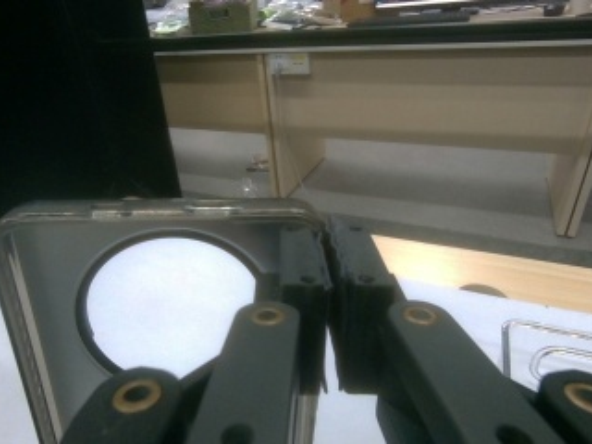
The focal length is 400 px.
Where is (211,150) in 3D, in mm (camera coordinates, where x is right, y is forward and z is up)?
(-548, 2596, 462)

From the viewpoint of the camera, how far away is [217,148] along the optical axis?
2626 millimetres

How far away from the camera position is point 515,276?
40.4cm

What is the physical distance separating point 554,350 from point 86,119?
142.4cm

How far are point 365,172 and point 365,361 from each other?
2.119 metres

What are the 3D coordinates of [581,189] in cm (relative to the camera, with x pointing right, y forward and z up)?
(100.9, 144.6, 11.5)

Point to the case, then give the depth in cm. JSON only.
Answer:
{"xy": [49, 296], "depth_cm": 12.8}

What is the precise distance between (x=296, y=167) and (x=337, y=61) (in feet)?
1.918

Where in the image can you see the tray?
(576, 361)

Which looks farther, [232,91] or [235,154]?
[235,154]

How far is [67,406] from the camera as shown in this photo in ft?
0.478

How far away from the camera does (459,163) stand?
2.160m

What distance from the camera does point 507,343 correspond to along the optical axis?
242 mm

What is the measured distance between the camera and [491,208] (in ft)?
5.761

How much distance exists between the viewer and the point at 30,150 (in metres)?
1.116

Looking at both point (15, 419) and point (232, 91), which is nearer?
point (15, 419)

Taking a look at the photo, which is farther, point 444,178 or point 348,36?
point 444,178

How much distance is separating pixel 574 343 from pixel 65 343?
253 mm

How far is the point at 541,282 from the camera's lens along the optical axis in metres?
0.393
